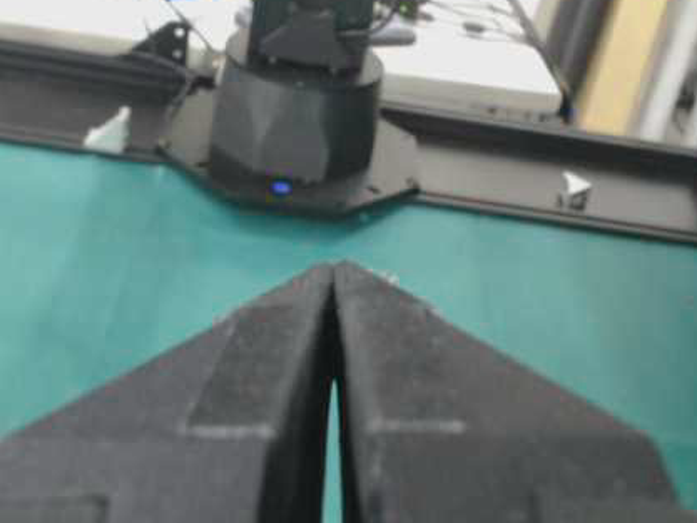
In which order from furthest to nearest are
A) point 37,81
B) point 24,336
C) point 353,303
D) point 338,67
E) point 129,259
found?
point 37,81 → point 338,67 → point 129,259 → point 24,336 → point 353,303

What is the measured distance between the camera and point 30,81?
843mm

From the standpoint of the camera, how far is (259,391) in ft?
0.336

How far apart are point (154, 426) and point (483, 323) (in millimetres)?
590

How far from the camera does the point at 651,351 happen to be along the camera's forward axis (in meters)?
0.679

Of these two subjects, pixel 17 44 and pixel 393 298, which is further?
pixel 17 44

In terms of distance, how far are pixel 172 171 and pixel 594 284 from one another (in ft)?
0.986

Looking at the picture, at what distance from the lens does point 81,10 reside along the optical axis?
991mm

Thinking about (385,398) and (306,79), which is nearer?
(385,398)

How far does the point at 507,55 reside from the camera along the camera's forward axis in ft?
3.576

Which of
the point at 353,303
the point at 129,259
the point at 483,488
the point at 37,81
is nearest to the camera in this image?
the point at 483,488

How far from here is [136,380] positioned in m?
0.104

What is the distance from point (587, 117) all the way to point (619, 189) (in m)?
0.966

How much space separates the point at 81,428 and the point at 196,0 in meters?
1.021

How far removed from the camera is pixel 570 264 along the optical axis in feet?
2.462

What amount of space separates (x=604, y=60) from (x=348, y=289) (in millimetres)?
1672

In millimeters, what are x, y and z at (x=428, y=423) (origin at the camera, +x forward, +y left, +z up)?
(93, -7, -14)

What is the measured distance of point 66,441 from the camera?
3.46 inches

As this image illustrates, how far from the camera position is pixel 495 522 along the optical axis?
0.079 metres

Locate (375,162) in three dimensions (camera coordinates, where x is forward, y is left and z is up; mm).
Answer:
(777, -19, 71)

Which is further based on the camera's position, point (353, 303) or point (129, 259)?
point (129, 259)

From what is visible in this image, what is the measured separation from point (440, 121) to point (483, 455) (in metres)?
0.798

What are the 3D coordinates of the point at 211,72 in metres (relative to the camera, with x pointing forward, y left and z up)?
(0.865, 0.109, 0.151)
